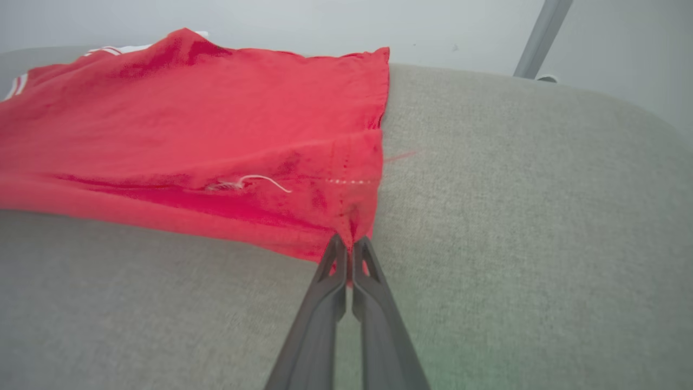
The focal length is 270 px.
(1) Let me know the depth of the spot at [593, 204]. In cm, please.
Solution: about 18.1 centimetres
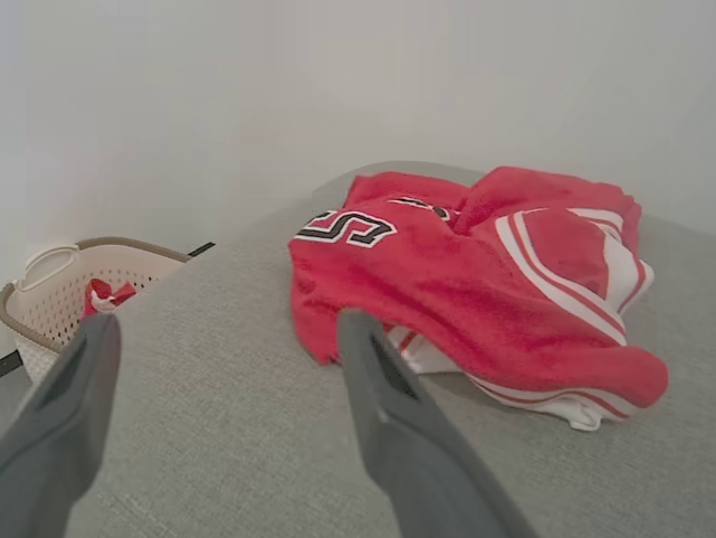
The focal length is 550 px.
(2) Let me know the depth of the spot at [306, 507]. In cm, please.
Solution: about 24.1 centimetres
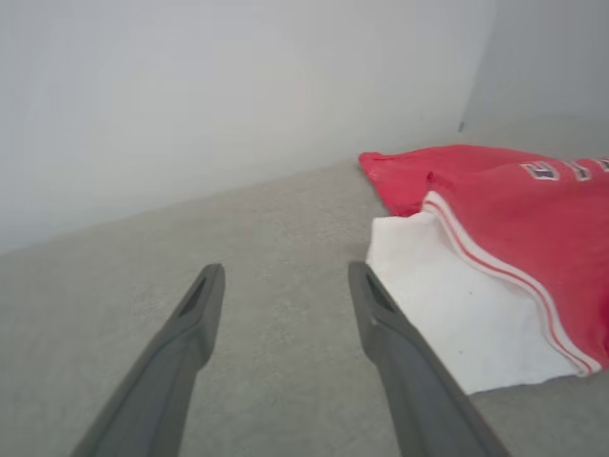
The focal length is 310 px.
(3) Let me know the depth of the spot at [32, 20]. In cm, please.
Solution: about 28.4 centimetres
